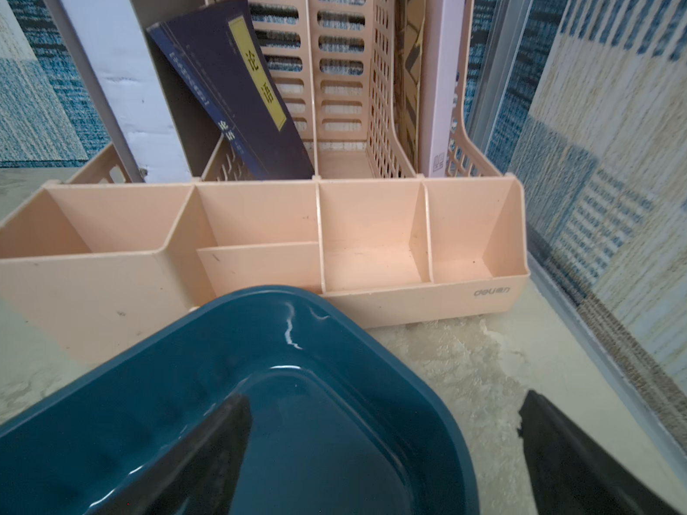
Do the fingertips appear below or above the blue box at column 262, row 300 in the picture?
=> below
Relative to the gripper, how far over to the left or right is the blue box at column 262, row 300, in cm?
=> left by 7.8
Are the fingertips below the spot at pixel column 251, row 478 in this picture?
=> no
